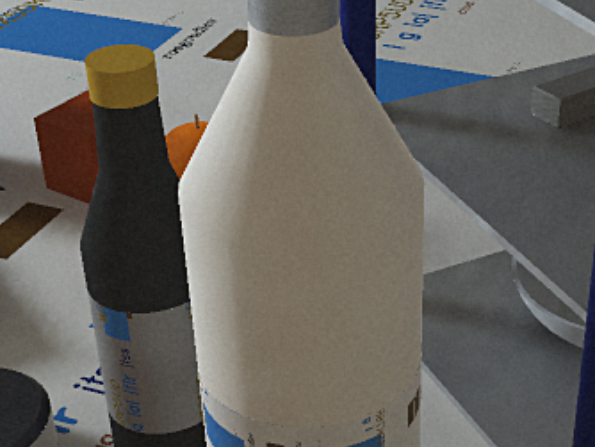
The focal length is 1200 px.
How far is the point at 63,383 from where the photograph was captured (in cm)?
71.0

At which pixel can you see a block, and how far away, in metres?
(572,97), 0.659 metres

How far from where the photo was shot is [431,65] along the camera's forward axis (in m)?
1.066

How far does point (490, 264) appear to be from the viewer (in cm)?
78.5

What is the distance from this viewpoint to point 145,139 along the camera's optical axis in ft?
1.774

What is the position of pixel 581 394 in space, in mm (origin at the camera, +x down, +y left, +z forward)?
(76, -126, 520)

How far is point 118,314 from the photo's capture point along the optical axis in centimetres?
57.3

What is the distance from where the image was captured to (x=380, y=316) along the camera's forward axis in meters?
0.420

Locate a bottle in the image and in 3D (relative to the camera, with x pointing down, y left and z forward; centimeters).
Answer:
[141,280], at (2.6, 7.1, 56.0)

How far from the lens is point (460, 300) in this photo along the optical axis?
2.469 feet

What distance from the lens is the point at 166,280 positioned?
563 mm
